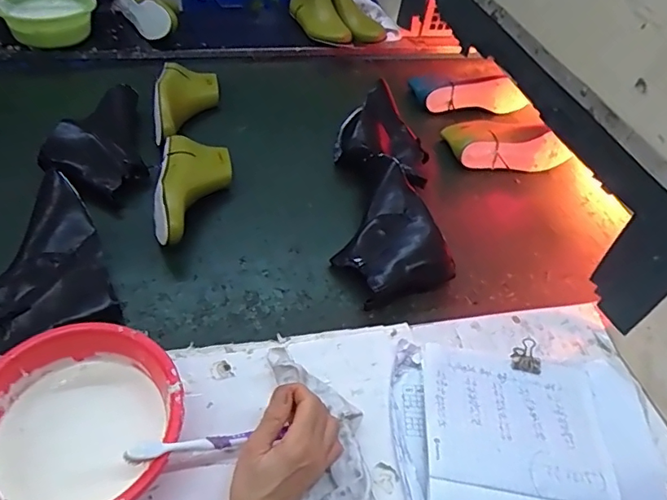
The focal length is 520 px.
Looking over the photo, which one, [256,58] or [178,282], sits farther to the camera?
[256,58]

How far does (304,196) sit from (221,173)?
0.15 m

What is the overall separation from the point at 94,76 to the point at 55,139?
0.38m

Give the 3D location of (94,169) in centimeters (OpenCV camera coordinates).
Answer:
(-37.6, -12.6, 79.0)

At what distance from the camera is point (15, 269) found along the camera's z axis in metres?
0.63

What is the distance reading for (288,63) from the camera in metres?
1.18

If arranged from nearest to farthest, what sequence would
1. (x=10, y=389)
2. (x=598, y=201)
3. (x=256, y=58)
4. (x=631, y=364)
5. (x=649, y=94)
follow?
(x=10, y=389) < (x=649, y=94) < (x=631, y=364) < (x=598, y=201) < (x=256, y=58)

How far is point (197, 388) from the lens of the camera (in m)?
0.57

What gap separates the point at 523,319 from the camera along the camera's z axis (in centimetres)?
69.6

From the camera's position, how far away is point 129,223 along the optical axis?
0.79 meters

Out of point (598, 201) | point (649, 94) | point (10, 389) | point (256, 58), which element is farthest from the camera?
point (256, 58)

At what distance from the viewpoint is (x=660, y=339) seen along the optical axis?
0.62 metres

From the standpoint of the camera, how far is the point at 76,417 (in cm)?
51.7

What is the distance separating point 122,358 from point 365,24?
907 mm

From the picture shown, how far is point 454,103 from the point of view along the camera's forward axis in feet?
3.52

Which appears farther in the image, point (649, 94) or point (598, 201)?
point (598, 201)

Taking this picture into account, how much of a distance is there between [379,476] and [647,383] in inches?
14.05

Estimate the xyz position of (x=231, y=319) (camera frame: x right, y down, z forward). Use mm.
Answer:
(-135, 92, 679)

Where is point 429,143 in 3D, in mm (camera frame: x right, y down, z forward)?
(186, -207, 1005)

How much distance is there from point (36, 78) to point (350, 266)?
85.3cm

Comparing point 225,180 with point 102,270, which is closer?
point 102,270

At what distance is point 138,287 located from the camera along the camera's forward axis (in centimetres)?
69.4

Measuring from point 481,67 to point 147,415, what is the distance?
1116mm
